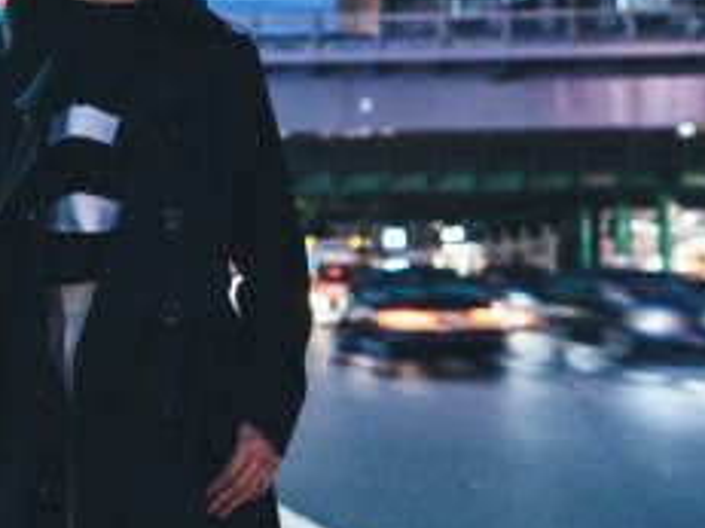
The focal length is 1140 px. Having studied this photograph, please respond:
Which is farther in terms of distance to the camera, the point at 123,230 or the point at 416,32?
the point at 416,32

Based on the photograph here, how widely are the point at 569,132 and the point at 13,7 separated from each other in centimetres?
3140

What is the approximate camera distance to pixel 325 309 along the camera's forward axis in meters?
38.1

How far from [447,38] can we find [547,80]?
3121 millimetres

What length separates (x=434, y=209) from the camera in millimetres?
58375

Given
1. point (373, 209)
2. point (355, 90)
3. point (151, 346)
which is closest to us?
point (151, 346)

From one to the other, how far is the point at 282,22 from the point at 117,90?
28.3 metres

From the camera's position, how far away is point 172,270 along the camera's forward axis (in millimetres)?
1725

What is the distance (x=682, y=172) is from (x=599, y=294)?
22226 millimetres

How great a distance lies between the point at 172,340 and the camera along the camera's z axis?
171cm

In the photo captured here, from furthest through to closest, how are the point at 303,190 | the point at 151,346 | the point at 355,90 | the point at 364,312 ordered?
1. the point at 303,190
2. the point at 355,90
3. the point at 364,312
4. the point at 151,346

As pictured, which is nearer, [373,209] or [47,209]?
[47,209]

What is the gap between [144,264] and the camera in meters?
1.71

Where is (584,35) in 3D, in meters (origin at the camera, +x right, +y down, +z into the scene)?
(5.82, -5.92, 30.77)

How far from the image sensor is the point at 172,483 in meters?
1.70

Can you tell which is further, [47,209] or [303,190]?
[303,190]

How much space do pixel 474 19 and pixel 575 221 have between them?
31125mm

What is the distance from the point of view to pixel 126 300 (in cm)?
169

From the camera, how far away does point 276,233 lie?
189cm

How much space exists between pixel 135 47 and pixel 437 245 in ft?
207

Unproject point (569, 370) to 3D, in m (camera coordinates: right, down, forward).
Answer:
(3.02, 1.51, 17.40)

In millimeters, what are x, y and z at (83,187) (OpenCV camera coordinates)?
(-420, -119, 1751)

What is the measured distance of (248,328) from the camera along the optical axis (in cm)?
185
